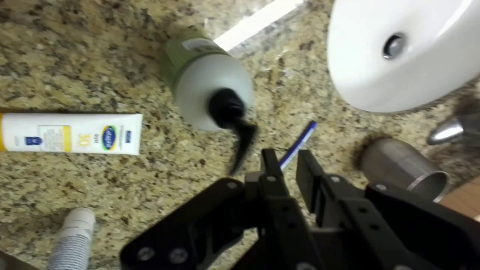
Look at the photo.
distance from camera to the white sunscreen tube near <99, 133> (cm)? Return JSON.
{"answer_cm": 32.6}
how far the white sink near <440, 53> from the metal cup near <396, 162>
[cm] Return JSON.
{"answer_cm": 17.7}
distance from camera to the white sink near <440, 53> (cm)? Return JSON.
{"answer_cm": 41.8}
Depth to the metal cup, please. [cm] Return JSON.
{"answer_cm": 42.6}
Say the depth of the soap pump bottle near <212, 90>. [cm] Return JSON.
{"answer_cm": 20.5}
